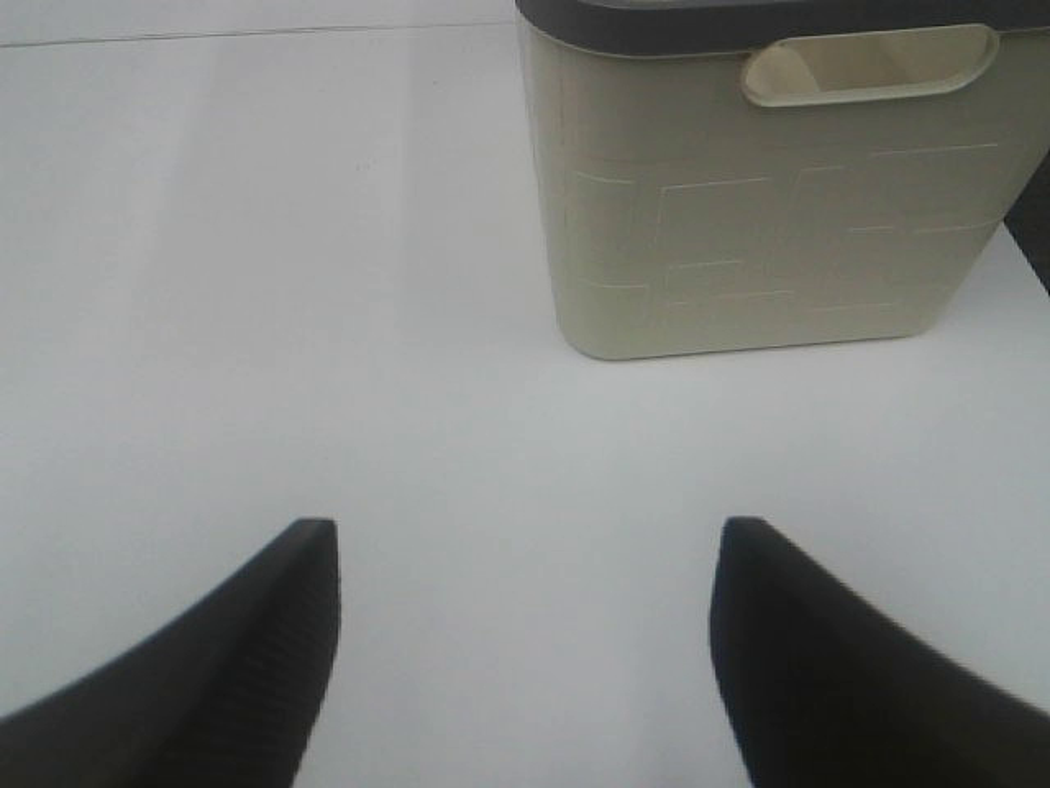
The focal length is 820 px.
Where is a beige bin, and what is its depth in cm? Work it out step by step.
Location: (773, 214)
Endpoints: (538, 180), (1027, 180)
Span in the image = 1027 − 538 = 489 px
Physical span ≈ 20.4 cm
Depth = focal length × physical span / span in the image = 820 × 20.4 / 489 = 34.2 cm
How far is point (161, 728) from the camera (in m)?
0.068
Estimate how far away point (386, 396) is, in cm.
43.8
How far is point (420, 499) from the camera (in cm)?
39.9
